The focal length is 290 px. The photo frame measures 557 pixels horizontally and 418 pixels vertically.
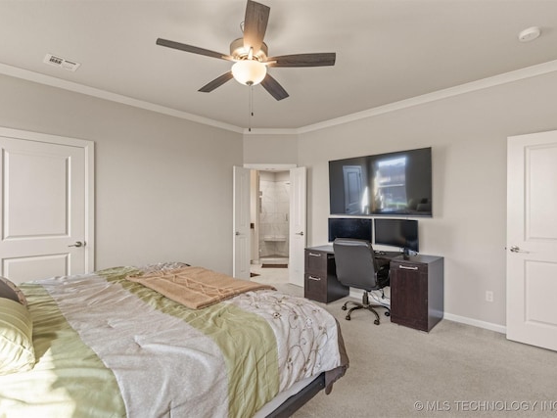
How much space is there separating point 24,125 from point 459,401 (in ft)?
14.7

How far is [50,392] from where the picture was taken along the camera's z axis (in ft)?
3.26

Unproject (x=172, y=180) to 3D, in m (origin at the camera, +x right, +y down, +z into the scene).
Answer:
(-1.48, -0.40, 4.14)

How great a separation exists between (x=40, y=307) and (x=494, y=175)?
408 centimetres

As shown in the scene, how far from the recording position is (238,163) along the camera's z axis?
498cm

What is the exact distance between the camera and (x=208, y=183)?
14.9 feet

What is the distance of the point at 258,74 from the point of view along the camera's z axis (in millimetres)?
2038

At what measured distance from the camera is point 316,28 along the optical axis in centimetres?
227

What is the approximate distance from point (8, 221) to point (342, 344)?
331cm

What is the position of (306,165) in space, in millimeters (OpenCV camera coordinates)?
(483, -731, 4998)

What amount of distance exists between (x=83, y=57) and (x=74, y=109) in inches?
32.4

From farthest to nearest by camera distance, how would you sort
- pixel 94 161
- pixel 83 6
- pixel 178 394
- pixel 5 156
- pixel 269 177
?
1. pixel 269 177
2. pixel 94 161
3. pixel 5 156
4. pixel 83 6
5. pixel 178 394

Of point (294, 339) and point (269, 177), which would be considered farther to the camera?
point (269, 177)

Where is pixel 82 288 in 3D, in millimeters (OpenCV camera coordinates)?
(-1447, 586, 2183)

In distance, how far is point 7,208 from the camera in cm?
290

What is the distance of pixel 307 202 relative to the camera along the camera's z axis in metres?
4.98

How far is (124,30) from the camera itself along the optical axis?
231 cm

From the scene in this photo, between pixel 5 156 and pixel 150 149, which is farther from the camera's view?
pixel 150 149

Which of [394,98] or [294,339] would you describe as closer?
[294,339]

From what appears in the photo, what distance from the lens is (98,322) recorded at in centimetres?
154

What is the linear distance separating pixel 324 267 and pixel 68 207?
124 inches

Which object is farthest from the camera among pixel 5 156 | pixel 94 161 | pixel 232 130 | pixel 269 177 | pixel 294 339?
pixel 269 177

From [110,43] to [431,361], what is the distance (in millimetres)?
3843
